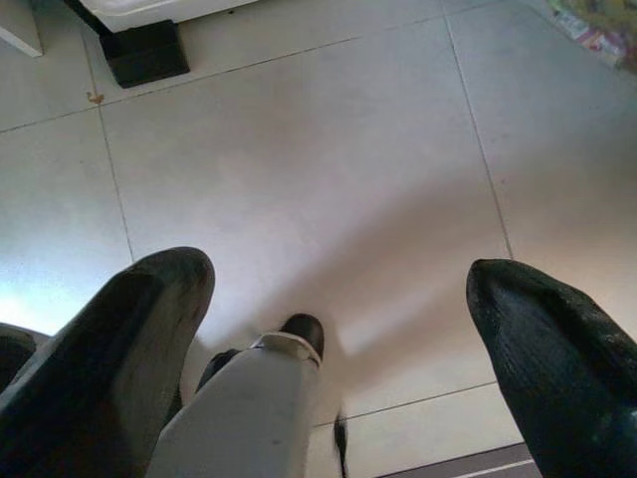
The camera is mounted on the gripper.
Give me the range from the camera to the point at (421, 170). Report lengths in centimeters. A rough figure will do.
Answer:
62 centimeters.
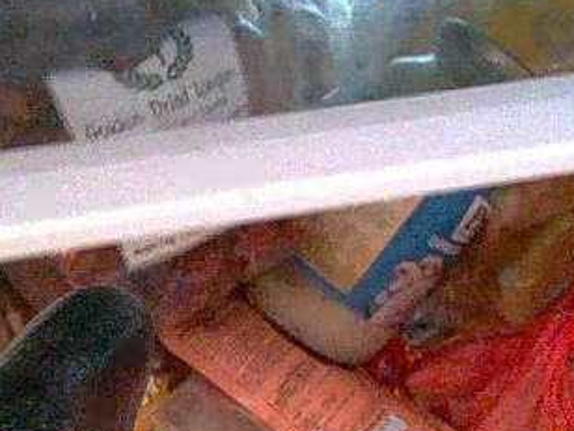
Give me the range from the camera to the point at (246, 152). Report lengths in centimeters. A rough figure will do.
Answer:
17 centimeters.
